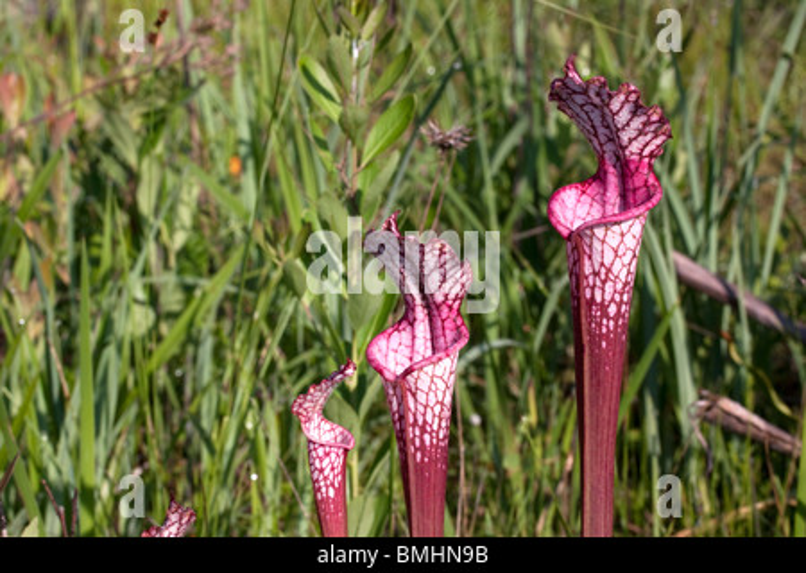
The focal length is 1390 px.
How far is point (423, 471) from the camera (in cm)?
82.4
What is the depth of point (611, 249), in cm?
80.3
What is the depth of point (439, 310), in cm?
82.8
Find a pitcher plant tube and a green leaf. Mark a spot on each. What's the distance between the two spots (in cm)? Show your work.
Pitcher plant tube: at (606, 260), depth ~ 80.2 cm
Green leaf: at (389, 128), depth ~ 99.8 cm
Offset across the image ~ 16.1 cm
Depth offset = 99.8 - 80.2 = 19.6 cm
Straight-line distance = sqrt(offset across the image**2 + depth offset**2) = sqrt(16.1**2 + 19.6**2) = 25.4 cm
